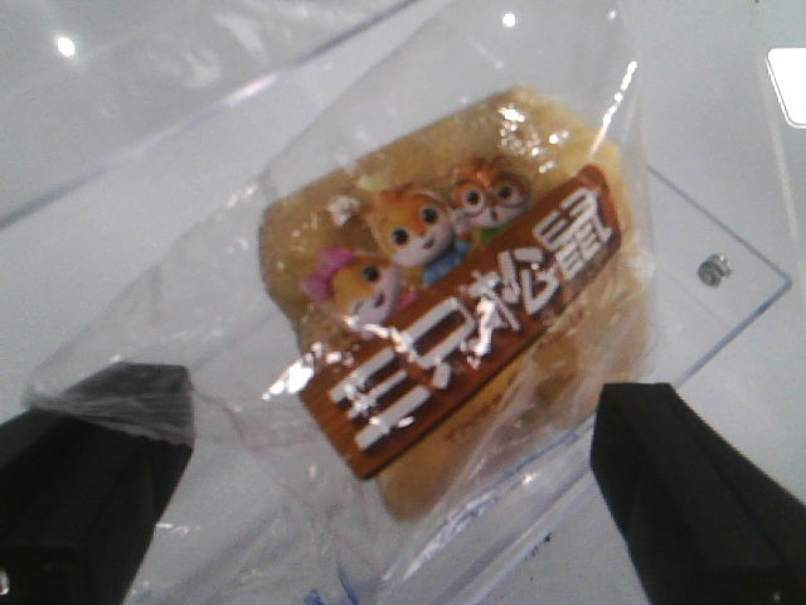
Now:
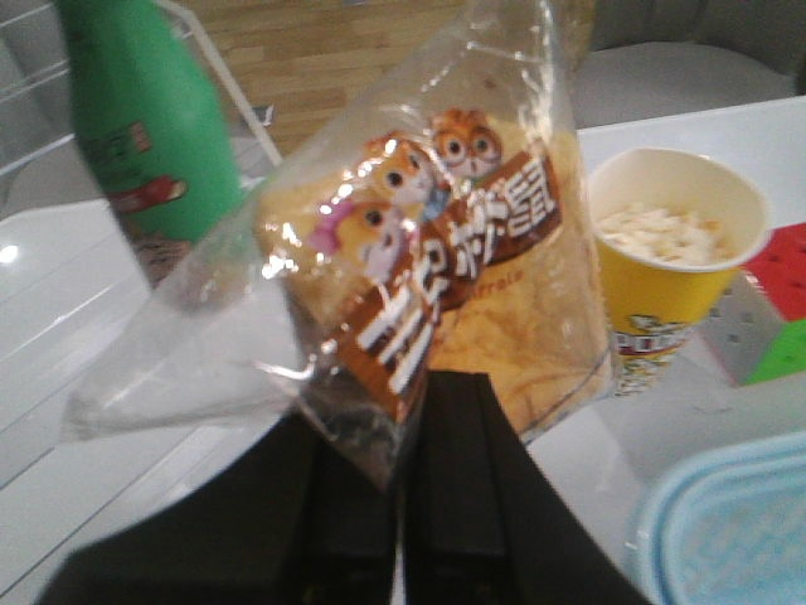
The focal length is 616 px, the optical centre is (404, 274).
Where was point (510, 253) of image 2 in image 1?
moved
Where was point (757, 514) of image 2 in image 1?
out of view
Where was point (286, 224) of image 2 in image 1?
moved
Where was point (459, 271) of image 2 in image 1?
moved
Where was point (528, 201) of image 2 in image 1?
moved
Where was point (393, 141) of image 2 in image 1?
moved
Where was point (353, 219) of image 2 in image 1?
moved
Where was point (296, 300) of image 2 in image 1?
moved
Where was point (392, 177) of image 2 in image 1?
moved
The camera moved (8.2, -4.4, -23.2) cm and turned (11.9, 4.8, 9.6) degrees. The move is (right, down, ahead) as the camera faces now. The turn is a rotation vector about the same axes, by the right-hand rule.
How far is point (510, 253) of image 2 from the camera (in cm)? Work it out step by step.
Match in image 1: it moved, so can't triangulate
Depth by eye ≈ 11.8 cm
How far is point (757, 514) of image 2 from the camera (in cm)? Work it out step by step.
Match in image 1: out of view, so can't triangulate
Depth by eye ≈ 31.1 cm
